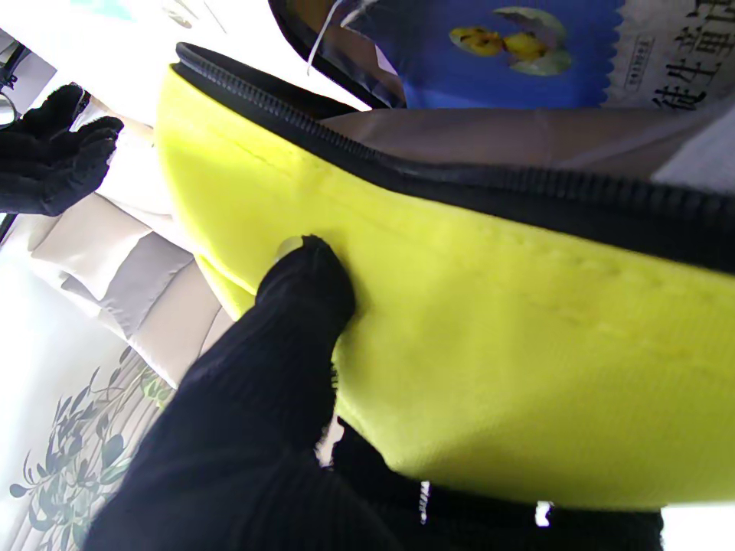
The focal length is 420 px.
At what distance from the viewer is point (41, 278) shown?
86.1 centimetres

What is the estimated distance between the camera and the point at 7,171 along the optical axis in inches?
10.64

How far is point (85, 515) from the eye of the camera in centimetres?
64.9

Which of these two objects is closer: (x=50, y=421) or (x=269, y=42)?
(x=269, y=42)

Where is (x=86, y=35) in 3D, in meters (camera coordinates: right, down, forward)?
(-0.352, -0.301, 0.535)

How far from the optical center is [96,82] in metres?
0.744

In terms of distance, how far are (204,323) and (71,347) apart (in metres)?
0.303

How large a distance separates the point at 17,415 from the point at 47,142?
2.372 feet

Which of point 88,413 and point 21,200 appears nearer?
point 21,200

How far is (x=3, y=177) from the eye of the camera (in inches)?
10.49

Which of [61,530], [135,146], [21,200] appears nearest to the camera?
[21,200]

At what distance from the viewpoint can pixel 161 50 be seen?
46.8cm

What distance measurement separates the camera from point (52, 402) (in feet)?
2.476

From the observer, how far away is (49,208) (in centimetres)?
27.6

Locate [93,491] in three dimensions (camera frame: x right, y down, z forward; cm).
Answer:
(-43.1, 34.2, 66.1)

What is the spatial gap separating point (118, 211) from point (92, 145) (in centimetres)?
68.0

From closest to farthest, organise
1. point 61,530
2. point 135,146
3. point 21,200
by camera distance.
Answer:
point 21,200
point 61,530
point 135,146

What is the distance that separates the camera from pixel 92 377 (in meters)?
0.752

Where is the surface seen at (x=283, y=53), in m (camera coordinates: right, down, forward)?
(-0.067, -0.179, 0.343)

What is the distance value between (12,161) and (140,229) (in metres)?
0.624

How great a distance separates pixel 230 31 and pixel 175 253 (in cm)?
55.4

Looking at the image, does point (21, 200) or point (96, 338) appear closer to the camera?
point (21, 200)

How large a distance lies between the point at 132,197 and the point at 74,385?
0.359 metres
